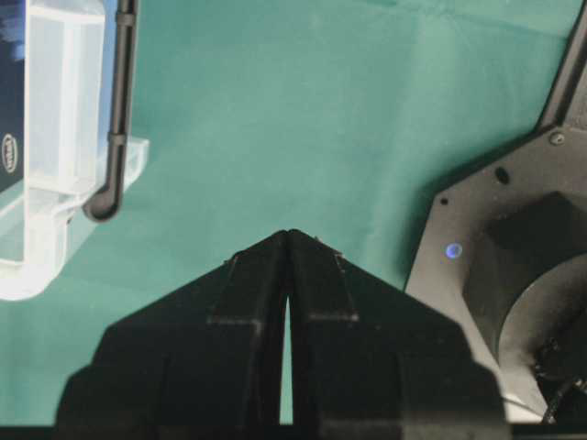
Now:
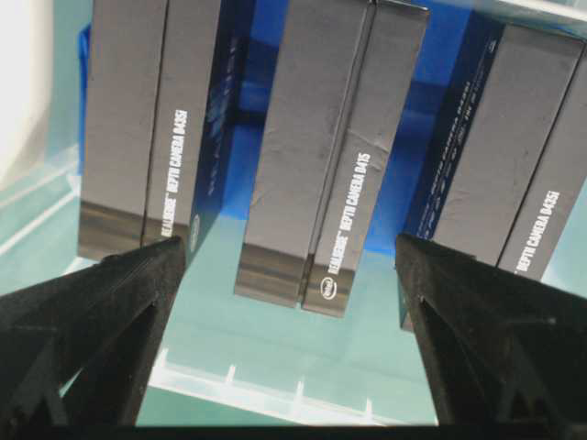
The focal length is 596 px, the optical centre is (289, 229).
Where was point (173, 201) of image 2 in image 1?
out of view
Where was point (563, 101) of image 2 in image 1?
out of view
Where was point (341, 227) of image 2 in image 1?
out of view
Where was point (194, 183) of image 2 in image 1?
out of view
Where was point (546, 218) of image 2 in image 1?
out of view
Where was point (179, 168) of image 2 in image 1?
out of view
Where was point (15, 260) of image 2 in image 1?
out of view
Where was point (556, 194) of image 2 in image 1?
out of view
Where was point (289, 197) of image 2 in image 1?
out of view
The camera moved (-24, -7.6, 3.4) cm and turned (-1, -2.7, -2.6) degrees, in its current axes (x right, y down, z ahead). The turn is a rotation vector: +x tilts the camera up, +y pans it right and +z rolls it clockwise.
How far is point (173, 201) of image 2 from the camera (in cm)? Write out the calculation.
In image 1: out of view, so can't triangulate
Depth by eye ≈ 27.3 cm
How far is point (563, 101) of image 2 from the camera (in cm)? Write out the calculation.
In image 1: out of view, so can't triangulate
Depth by eye ≈ 23.1 cm
